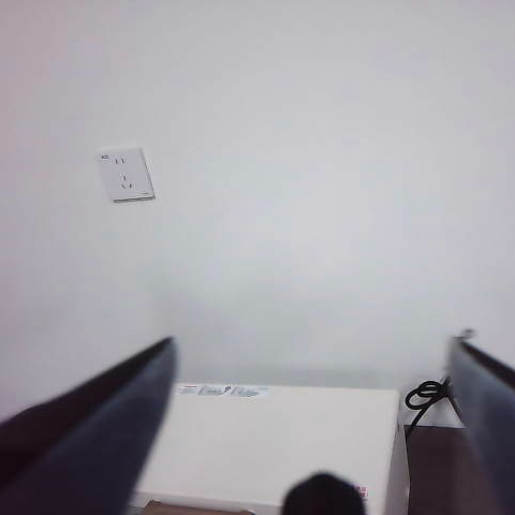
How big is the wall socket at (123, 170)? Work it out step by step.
Real size ≈ 8.6 cm
Opposite edges: (117, 148), (132, 199)
Size in pixels = √((132 − 117)² + (199 − 148)²) = 53 px
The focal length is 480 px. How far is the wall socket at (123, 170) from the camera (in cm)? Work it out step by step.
Distance from the camera = focal length × real size ÷ size in pixels = 480 × 8.6 ÷ 53 = 77.9 cm
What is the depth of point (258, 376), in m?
0.916
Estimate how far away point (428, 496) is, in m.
0.743
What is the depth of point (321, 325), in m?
0.846
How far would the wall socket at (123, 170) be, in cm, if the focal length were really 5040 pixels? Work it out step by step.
Distance from the camera = focal length × real size ÷ size in pixels = 5040 × 8.6 ÷ 53 = 817.8 cm
